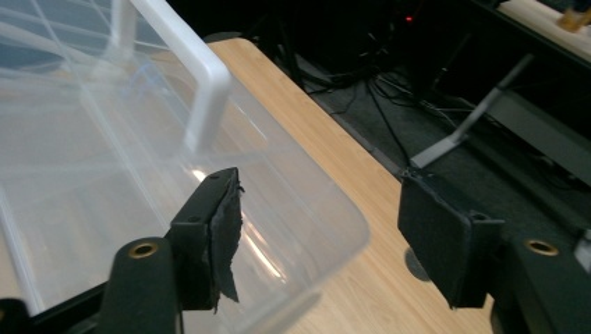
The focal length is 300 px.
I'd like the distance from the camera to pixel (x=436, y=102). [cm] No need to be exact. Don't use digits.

one hundred eighty-five centimetres

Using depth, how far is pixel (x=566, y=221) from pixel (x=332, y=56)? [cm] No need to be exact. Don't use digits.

one hundred forty-four centimetres

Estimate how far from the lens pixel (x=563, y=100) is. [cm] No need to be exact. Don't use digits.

one hundred thirty-nine centimetres

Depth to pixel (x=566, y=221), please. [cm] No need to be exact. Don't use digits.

one hundred forty-six centimetres

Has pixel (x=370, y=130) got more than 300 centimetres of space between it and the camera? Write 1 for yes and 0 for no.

0

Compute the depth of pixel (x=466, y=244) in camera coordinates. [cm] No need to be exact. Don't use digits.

seven centimetres

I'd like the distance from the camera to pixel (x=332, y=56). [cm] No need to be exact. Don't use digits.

one hundred sixty-nine centimetres

